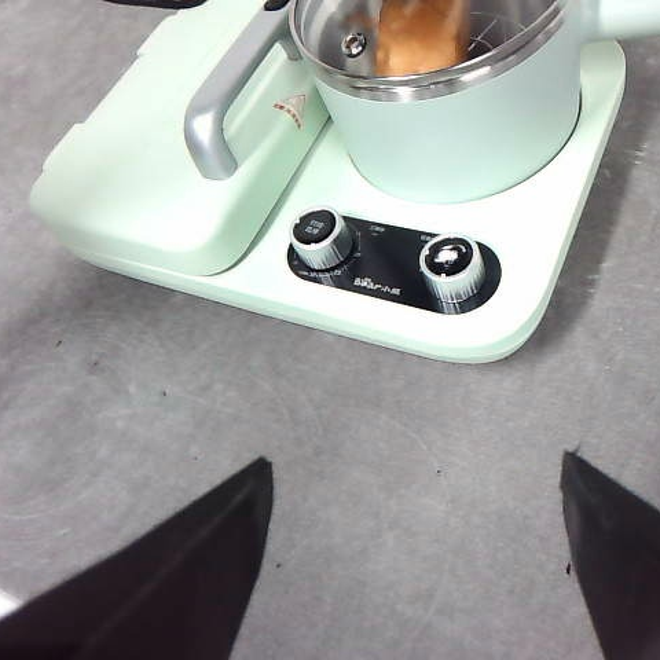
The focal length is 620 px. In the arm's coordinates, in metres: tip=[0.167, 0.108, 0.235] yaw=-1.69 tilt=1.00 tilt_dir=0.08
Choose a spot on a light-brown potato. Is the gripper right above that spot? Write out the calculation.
Light-brown potato: at (418, 33)
Going straight down, the gripper lands at: (544, 638)
Error right in the image ≈ -0.022 m
Error up in the image ≈ 0.274 m
Image right, in the arm's axes = (cos(yaw), sin(yaw)) = (cos(-1.69), sin(-1.69)) = (-0.119, -0.993)
Image up, in the arm's axes = (-sin(yaw), cos(yaw)) = (0.993, -0.119)
Move = error right * image right + error up * image up = -0.022 * (-0.119, -0.993) + 0.274 * (0.993, -0.119) = (0.275, -0.011) m
Goal = tip + move = (0.167, 0.108) + (0.275, -0.011) = (0.442, 0.097) m
Length of the move = sqrt(0.275^2 + (-0.011)^2) = 0.275 m
Lined up (within 0.02 m)? 0.275 >= 0.02, so no
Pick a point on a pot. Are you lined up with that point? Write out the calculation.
Pot: at (466, 131)
Going straight down, the gripper lands at: (544, 638)
Error right in the image ≈ -0.004 m
Error up in the image ≈ 0.226 m
Image right, in the arm's axes = (cos(yaw), sin(yaw)) = (cos(-1.69), sin(-1.69)) = (-0.119, -0.993)
Image up, in the arm's axes = (-sin(yaw), cos(yaw)) = (0.993, -0.119)
Move = error right * image right + error up * image up = -0.004 * (-0.119, -0.993) + 0.226 * (0.993, -0.119) = (0.225, -0.023) m
Goal = tip + move = (0.167, 0.108) + (0.225, -0.023) = (0.392, 0.085) m
Length of the move = sqrt(0.225^2 + (-0.023)^2) = 0.226 m
Lined up (within 0.02 m)? 0.226 >= 0.02, so no
